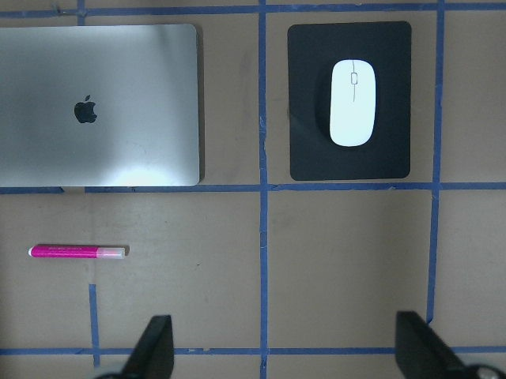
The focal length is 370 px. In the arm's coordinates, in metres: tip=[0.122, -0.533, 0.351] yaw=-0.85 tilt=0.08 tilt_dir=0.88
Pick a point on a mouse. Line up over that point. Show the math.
Mouse: at (353, 78)
Spot straight below the gripper: (267, 222)
Offset right in the image ~ 0.115 m
Offset up in the image ~ 0.190 m
Image right, in the arm's axes = (cos(yaw), sin(yaw)) = (cos(-0.85), sin(-0.85)) = (0.660, -0.751)
Image up, in the arm's axes = (-sin(yaw), cos(yaw)) = (0.751, 0.660)
Move = offset right * image right + offset up * image up = 0.115 * (0.660, -0.751) + 0.190 * (0.751, 0.660) = (0.219, 0.039) m
Target = tip + move = (0.122, -0.533) + (0.219, 0.039) = (0.341, -0.494) m
Length of the move = sqrt(0.219**2 + 0.039**2) = 0.222 m
Lined up to begin with (within 0.02 m)? 0.222 >= 0.02, so no
